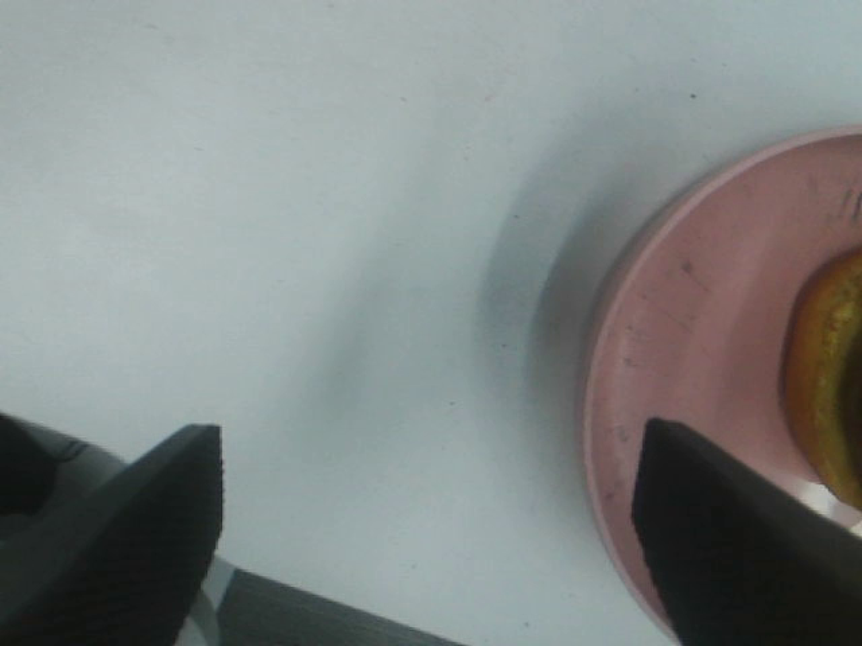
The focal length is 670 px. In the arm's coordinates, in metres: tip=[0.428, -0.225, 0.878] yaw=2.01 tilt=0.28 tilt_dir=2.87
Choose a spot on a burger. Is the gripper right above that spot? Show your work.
Burger: pixel (827, 390)
Spot straight below the gripper: (358, 331)
Error right in the image ≈ 0.162 m
Error up in the image ≈ -0.019 m
Image right, in the arm's axes = (cos(yaw), sin(yaw)) = (cos(2.01), sin(2.01)) = (-0.425, 0.905)
Image up, in the arm's axes = (-sin(yaw), cos(yaw)) = (-0.905, -0.425)
Move = error right × image right + error up × image up = 0.162 × (-0.425, 0.905) + (-0.019) × (-0.905, -0.425) = (-0.052, 0.155) m
New position = tip + move = (0.428, -0.225) + (-0.052, 0.155) = (0.376, -0.070) m
Distance to move = √((-0.052)² + 0.155²) = 0.163 m
Lined up (within 0.02 m)? 0.163 ≥ 0.02, so no
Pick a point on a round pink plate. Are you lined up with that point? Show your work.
Round pink plate: pixel (674, 390)
Spot straight below the gripper: (358, 331)
Error right in the image ≈ 0.121 m
Error up in the image ≈ -0.026 m
Image right, in the arm's axes = (cos(yaw), sin(yaw)) = (cos(2.01), sin(2.01)) = (-0.425, 0.905)
Image up, in the arm's axes = (-sin(yaw), cos(yaw)) = (-0.905, -0.425)
Move = error right × image right + error up × image up = 0.121 × (-0.425, 0.905) + (-0.026) × (-0.905, -0.425) = (-0.028, 0.121) m
New position = tip + move = (0.428, -0.225) + (-0.028, 0.121) = (0.400, -0.104) m
Distance to move = √((-0.028)² + 0.121²) = 0.124 m
Lined up (within 0.02 m)? 0.124 ≥ 0.02, so no
